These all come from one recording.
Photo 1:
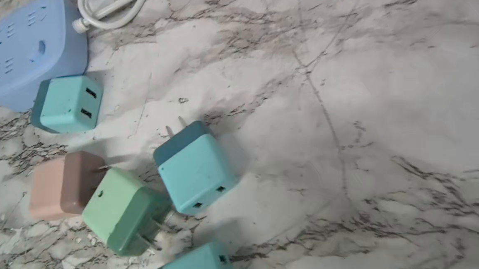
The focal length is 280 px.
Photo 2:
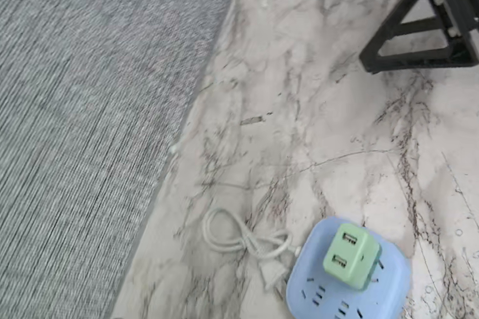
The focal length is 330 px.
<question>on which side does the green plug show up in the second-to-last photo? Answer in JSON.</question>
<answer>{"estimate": "left"}</answer>
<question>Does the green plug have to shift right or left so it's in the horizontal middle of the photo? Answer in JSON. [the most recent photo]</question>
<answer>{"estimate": "left"}</answer>
